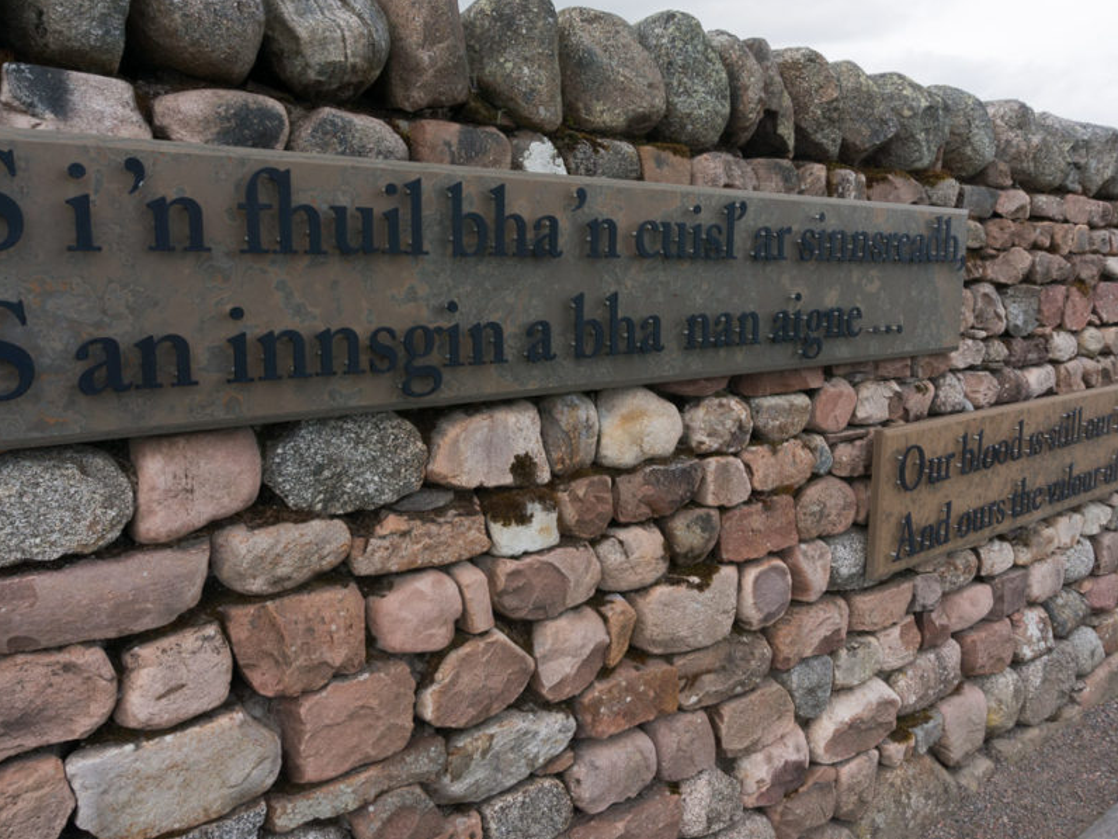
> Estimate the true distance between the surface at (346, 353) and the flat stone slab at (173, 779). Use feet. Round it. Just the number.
2
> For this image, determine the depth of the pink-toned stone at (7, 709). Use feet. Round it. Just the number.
4
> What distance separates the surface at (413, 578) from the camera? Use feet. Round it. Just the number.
5
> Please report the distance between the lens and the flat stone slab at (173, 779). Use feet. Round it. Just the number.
4
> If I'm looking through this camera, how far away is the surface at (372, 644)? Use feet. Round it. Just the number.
5
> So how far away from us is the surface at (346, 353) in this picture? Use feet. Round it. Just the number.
4
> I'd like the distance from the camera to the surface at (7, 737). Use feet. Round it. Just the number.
4
